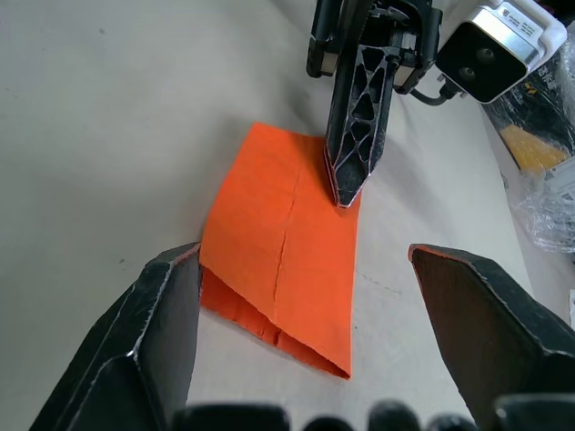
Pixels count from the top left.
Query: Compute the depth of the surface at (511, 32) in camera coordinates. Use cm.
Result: It's 15.8cm away.
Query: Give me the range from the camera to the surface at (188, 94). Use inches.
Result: Looks like 6.4in.
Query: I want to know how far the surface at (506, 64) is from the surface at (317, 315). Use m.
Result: Around 0.142m, point to point.
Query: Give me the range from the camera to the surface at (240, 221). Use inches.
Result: About 5.2in.
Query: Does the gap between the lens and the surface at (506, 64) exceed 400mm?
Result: no
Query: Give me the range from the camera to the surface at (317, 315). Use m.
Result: I'd estimate 0.138m.
